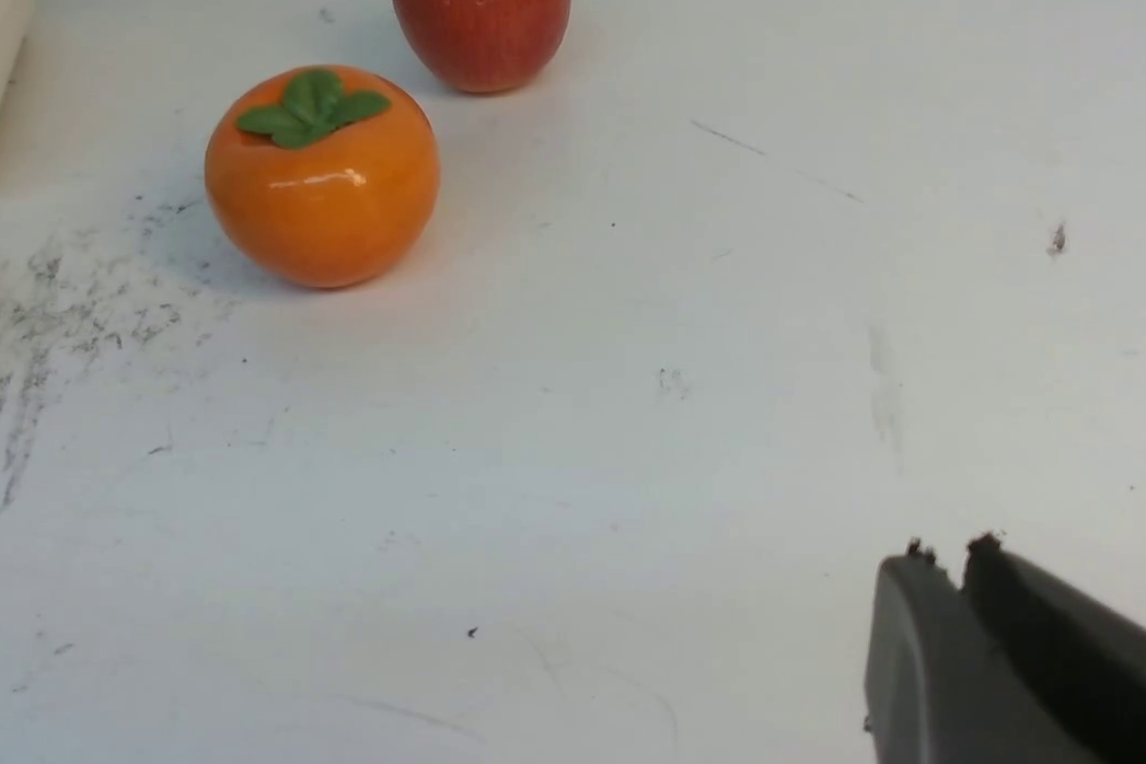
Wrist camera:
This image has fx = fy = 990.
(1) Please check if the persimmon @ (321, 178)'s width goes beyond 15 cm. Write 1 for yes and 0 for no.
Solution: 0
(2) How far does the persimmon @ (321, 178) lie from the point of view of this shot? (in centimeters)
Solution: 33.3
